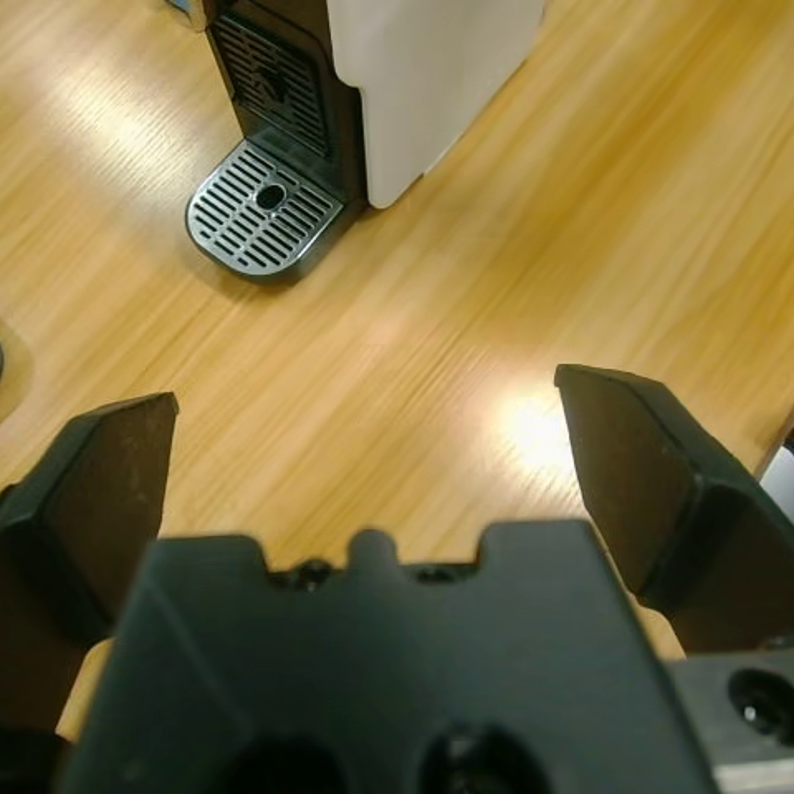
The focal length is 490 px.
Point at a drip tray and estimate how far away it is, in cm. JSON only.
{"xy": [260, 219], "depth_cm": 30.1}
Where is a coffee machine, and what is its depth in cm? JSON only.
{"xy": [351, 91], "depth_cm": 23.1}
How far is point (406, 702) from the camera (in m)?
0.045
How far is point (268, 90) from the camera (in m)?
0.250
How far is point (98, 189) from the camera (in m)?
0.341
